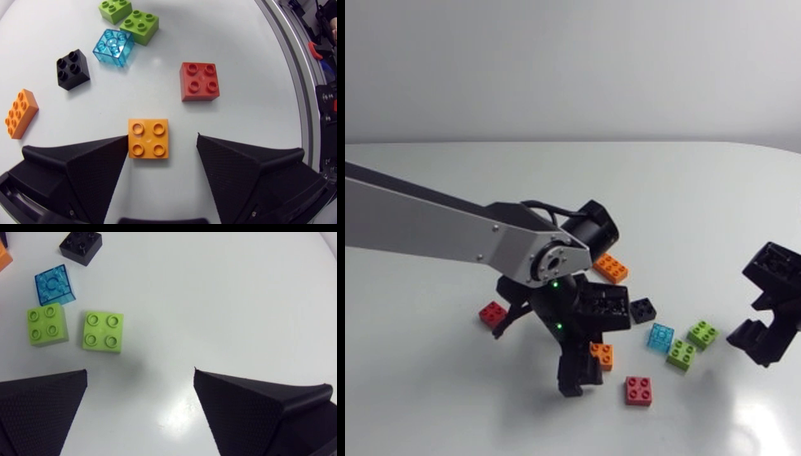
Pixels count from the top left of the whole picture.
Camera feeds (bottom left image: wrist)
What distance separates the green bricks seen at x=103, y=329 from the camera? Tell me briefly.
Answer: The camera sees the green bricks seen at x=103, y=329 at a depth of 0.144 m.
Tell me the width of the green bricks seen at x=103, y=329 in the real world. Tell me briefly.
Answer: To grasp the green bricks seen at x=103, y=329, the gripper must open about 0.032 m.
